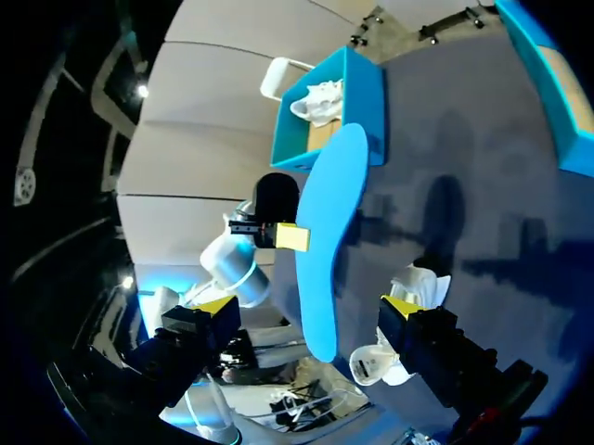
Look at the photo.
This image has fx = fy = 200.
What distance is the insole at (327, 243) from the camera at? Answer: About 165 millimetres from the camera.
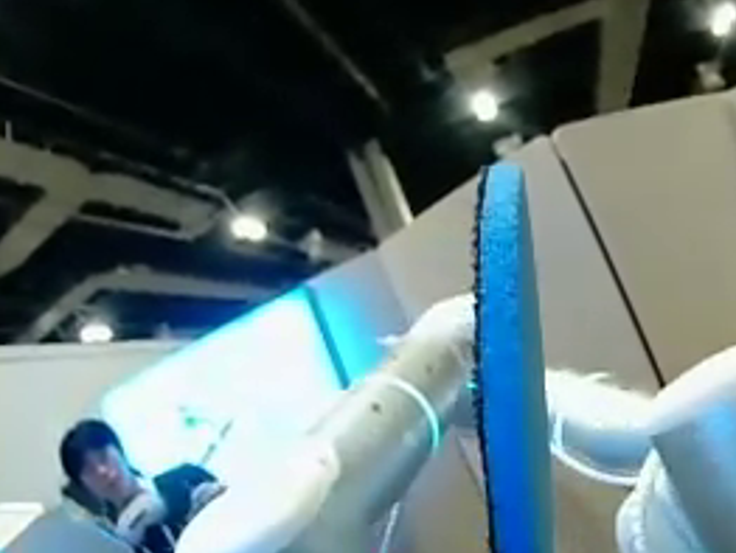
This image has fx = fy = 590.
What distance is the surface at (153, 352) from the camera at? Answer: About 4012 millimetres from the camera.
